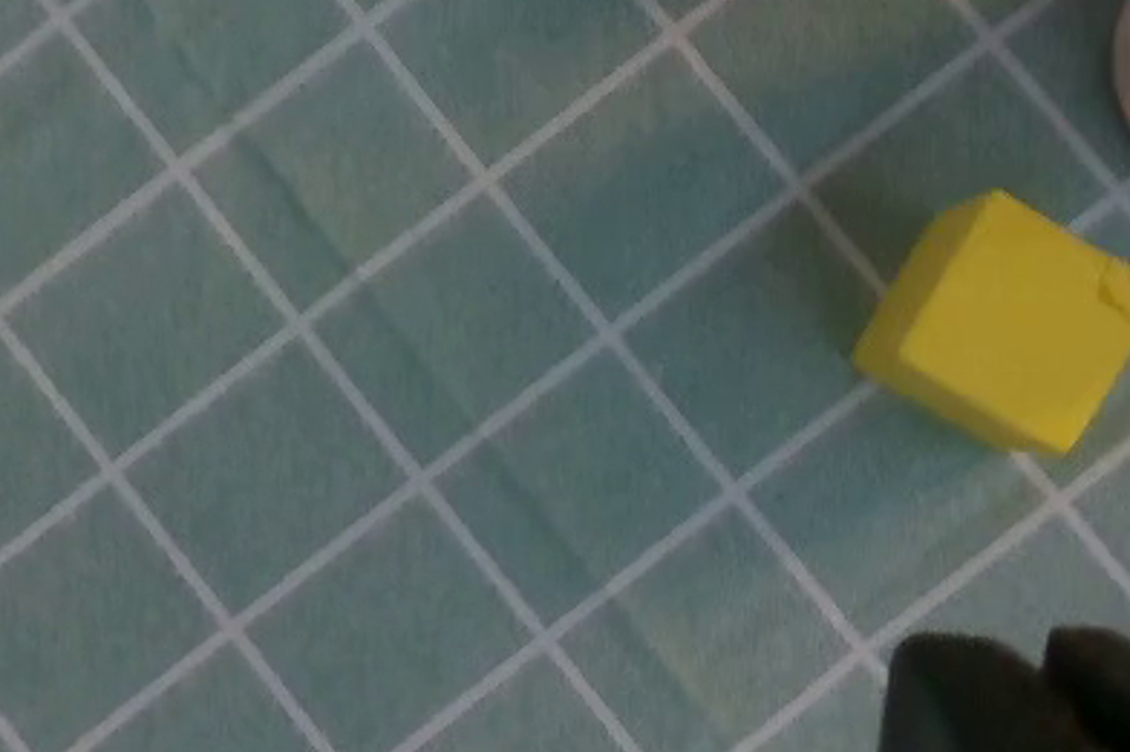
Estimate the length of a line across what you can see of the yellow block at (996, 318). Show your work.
Real size ≈ 4.8 cm
Endpoints: (902, 263), (1114, 387)
Size in pixels = sqrt((1114 - 902)^2 + (387 - 263)^2) = 246 px
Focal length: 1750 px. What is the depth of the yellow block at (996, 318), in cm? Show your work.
Depth = focal length * real size / size in pixels = 1750 * 4.8 / 246 = 34.1 cm
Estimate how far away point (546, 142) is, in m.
0.38
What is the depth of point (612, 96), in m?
0.38
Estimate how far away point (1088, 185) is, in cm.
37.4
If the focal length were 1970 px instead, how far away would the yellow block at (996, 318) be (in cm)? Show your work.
Depth = focal length * real size / size in pixels = 1970 * 4.8 / 246 = 38.4 cm
